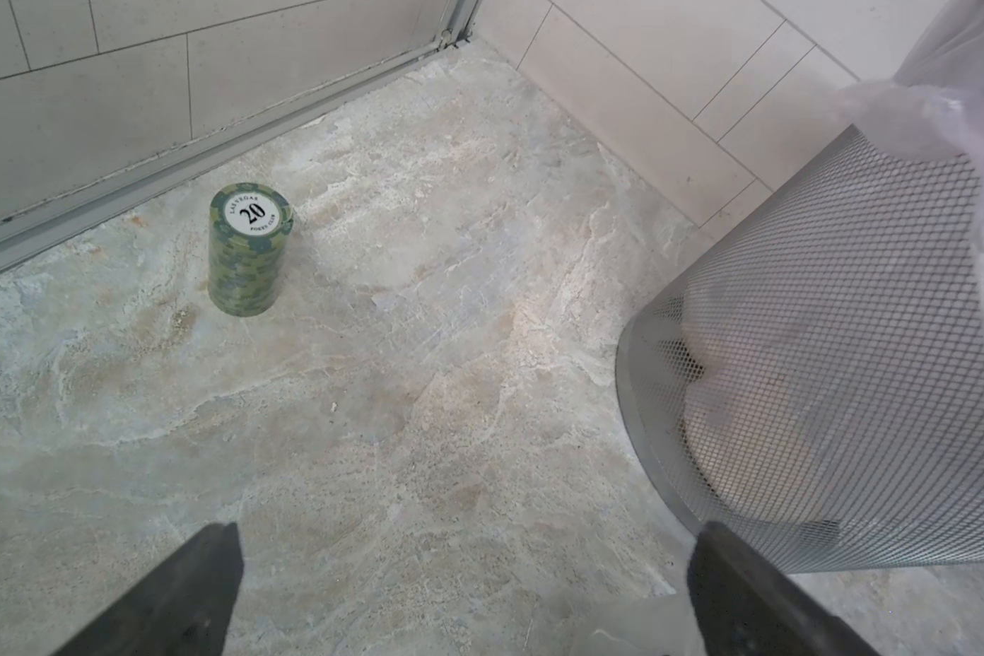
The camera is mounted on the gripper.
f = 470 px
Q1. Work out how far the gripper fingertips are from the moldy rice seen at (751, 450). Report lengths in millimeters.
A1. 309

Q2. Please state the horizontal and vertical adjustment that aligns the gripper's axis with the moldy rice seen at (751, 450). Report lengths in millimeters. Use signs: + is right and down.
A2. 198, 162

